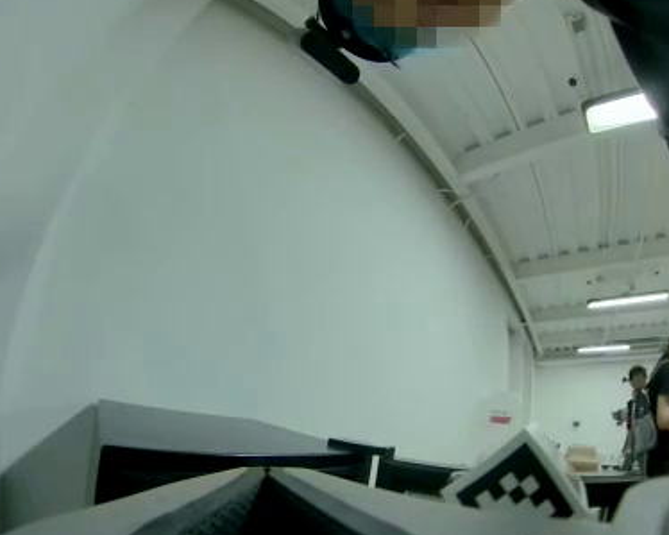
In this image, the depth of pixel x=133, y=170 is roughly 51 centimeters.
Going straight from pixel x=433, y=308 to pixel x=16, y=398 covers 177 centimeters.
Out of pixel x=433, y=308 and pixel x=372, y=201, closest to the camera is pixel x=372, y=201.
From the viewpoint of this photo, pixel x=435, y=426 is 140 centimeters away.
A string stretched from pixel x=372, y=201 to pixel x=435, y=426 would measure 126 centimeters.
Pixel x=16, y=398 is at a depth of 21 centimeters.
The depth of pixel x=140, y=172 is 52 centimeters.
Pixel x=149, y=251 has a depth from the camera of 50 centimeters.
